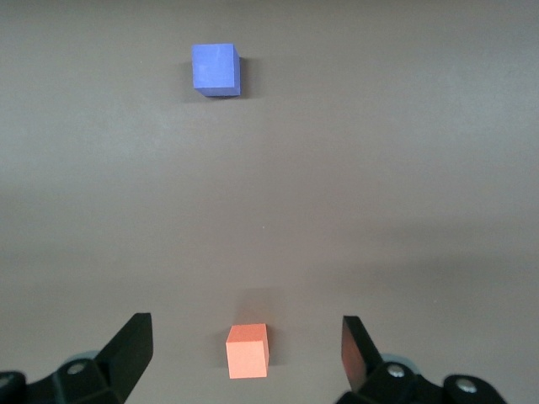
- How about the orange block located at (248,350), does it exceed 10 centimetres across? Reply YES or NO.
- NO
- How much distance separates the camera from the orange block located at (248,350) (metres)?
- approximately 0.517 metres
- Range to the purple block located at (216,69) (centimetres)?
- approximately 46.1 centimetres
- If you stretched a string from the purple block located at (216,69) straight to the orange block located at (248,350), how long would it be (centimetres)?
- approximately 43.0 centimetres
